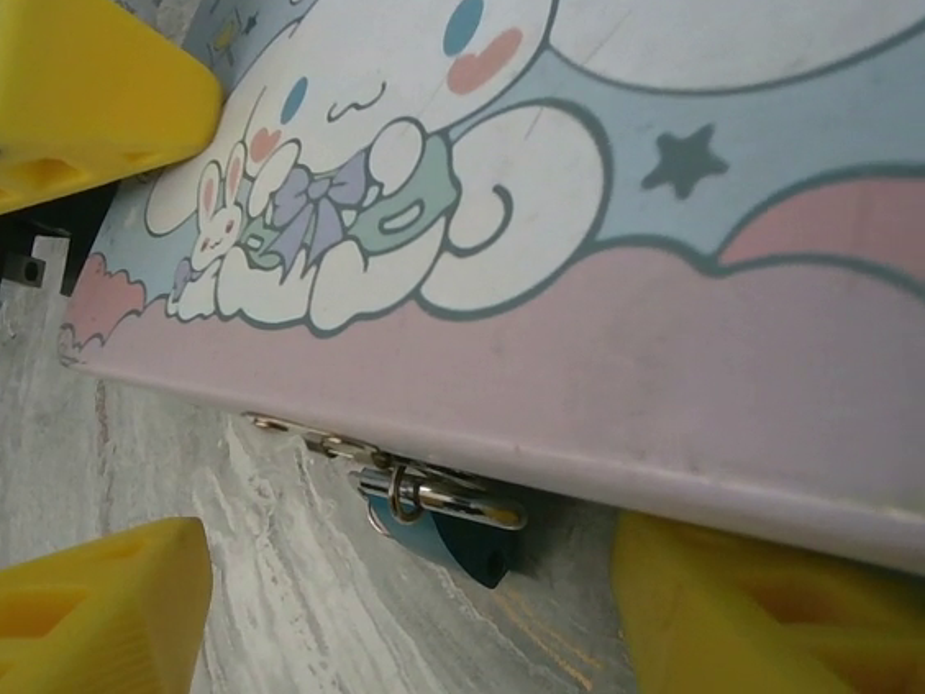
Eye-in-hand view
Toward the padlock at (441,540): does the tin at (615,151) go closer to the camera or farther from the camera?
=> Farther.
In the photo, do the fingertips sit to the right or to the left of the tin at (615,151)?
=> Left.
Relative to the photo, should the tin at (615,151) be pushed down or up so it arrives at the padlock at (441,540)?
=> Down.
